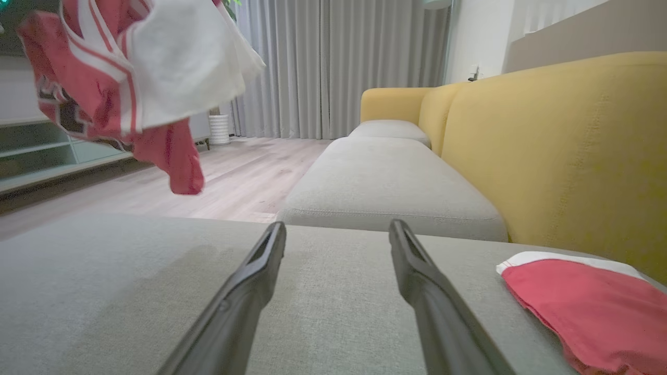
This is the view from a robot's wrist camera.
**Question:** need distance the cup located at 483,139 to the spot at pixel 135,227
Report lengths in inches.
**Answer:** No cup in view, so I can't say.

**Question:** Say the depth of the spot at pixel 371,76. Report lengths in inches.
**Answer:** About 131.7 in.

**Question:** How much distance separates the camera from the spot at pixel 367,92, in inches?
**Answer:** The camera is 108.4 in from the spot at pixel 367,92.

**Question:** Give a pixel on a yellow backrest, and its distance along the optical axis in inches.
**Answer:** 563,146, 18.4 in

